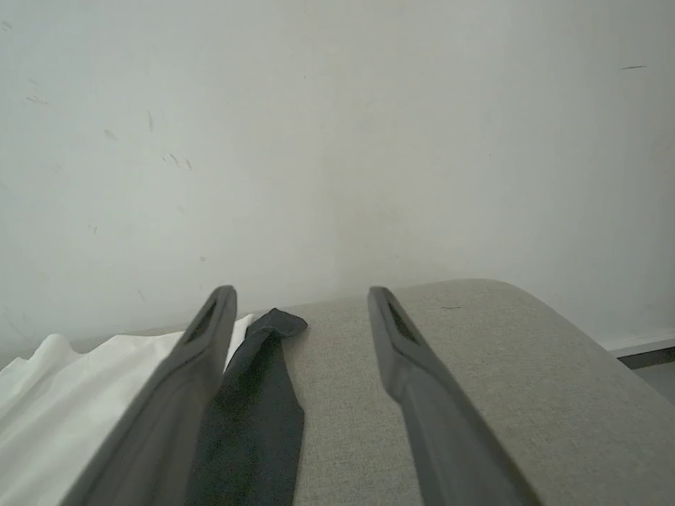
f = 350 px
(1) What depth does the camera see the spot at (233, 424) at?
1. 1.08 m 2. 2.25 m 3. 0.52 m 4. 0.25 m
Solution: 4
(2) How far back from the lens is the spot at (185, 114)?
1. 0.45 m 2. 0.21 m
Solution: 1
(3) How far apart are the spot at (571, 47) and the spot at (669, 321) in real space, point to point?
1. 1.29 m 2. 0.56 m 3. 0.85 m 4. 1.95 m
Solution: 2
